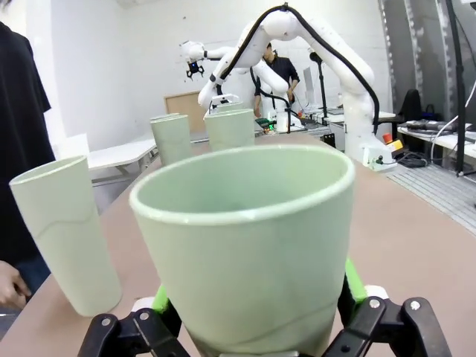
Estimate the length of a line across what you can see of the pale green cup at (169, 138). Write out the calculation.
Real size ≈ 7.4 cm
Opposite edges: (156, 142), (189, 134)
Size in the image = √((189 - 156)² + (142 - 134)²) = 34 px
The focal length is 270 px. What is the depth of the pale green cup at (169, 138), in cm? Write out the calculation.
Depth = focal length · real size / size in the image = 270 · 7.4 / 34 = 58.8 cm
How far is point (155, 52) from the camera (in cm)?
325.7
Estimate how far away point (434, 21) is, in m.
2.15
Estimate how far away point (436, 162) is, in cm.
92.0
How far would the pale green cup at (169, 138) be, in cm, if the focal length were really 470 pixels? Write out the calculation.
Depth = focal length · real size / size in the image = 470 · 7.4 / 34 = 102.3 cm
